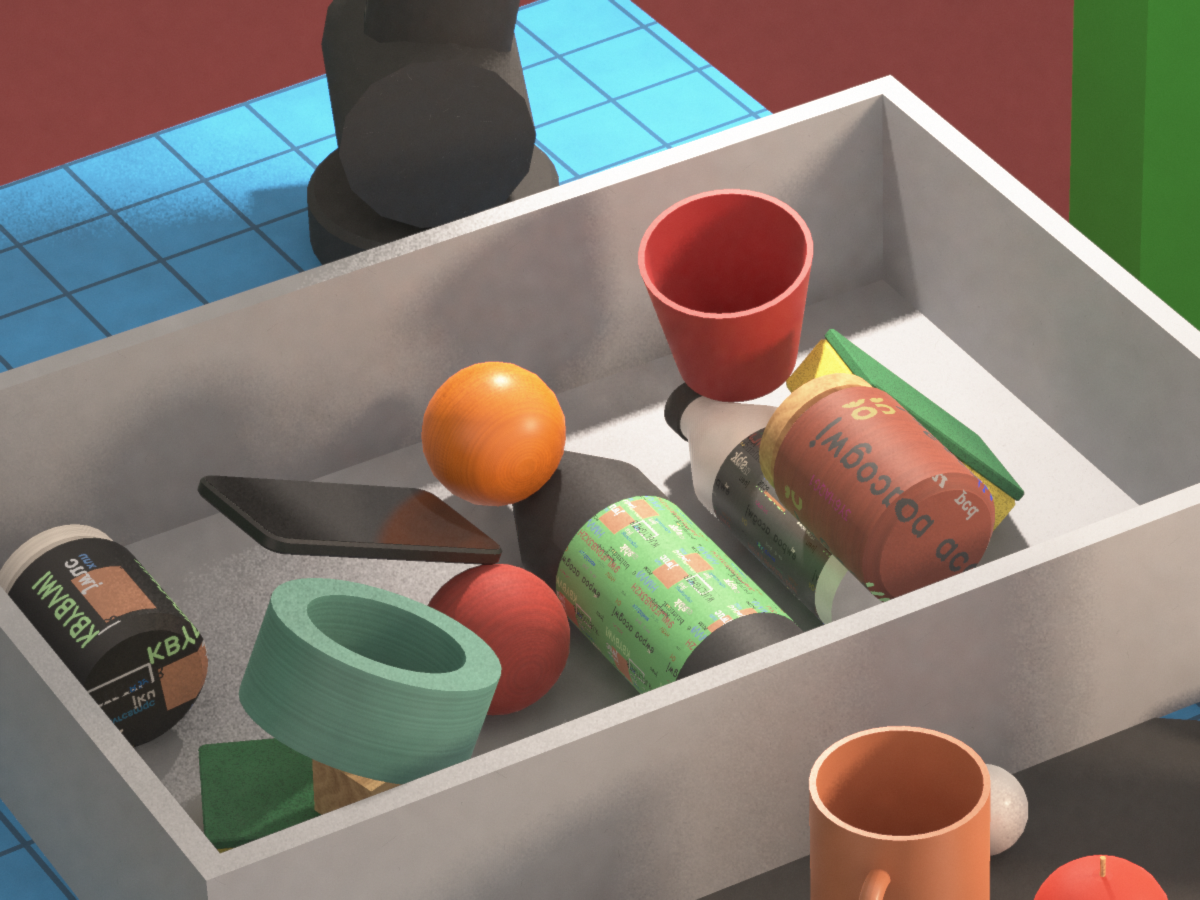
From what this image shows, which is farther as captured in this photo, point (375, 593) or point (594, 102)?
point (594, 102)

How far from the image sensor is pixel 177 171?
10.033ft

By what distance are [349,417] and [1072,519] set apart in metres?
0.371

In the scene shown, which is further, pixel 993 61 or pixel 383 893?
pixel 993 61

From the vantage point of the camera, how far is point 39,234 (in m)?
3.010

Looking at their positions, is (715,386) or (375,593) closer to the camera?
(375,593)

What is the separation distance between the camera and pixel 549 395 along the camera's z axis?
266.5 cm

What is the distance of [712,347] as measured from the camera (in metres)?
2.727

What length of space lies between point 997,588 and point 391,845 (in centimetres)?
31.7

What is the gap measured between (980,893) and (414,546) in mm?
338

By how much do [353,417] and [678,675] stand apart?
304 millimetres

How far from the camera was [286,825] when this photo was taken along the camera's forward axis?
2523mm

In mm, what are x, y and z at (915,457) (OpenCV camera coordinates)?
(148, 4, 2576)

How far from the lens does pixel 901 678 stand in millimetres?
2528

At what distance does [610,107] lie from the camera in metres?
3.099

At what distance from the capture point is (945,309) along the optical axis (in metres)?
2.889

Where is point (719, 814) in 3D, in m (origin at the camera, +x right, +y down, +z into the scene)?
(0.055, 0.167, 2.513)
